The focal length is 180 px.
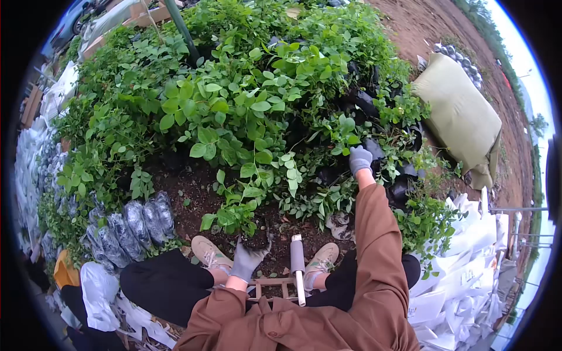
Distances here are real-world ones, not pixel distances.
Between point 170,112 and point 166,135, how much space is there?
39.8 cm

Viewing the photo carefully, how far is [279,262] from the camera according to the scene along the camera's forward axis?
2.260ft

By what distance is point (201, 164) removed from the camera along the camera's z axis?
0.726m

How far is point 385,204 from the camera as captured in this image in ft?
1.255

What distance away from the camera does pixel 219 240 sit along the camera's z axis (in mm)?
654

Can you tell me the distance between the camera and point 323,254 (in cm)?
67.8

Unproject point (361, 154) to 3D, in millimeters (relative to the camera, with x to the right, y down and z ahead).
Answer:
(258, -90, 572)

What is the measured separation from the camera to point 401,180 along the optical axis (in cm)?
64.5

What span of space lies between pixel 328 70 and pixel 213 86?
29.3 centimetres

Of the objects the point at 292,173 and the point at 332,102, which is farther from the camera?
the point at 332,102

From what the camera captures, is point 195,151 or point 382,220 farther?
point 195,151

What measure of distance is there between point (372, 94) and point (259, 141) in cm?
59.1

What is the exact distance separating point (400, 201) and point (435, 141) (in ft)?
2.596

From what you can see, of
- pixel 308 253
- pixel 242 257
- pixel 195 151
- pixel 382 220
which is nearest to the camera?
pixel 382 220

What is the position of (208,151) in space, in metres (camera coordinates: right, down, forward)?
(-0.190, -0.073, 0.411)

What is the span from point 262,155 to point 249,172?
2.18 inches

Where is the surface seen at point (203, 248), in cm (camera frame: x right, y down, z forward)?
(-31.6, 26.0, 60.4)

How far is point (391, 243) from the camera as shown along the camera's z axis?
0.302 metres

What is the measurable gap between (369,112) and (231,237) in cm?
76.3

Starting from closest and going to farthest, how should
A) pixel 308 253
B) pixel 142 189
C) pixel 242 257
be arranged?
pixel 242 257 < pixel 142 189 < pixel 308 253

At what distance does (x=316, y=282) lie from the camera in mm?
574

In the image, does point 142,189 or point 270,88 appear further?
point 142,189

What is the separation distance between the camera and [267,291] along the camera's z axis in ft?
2.222
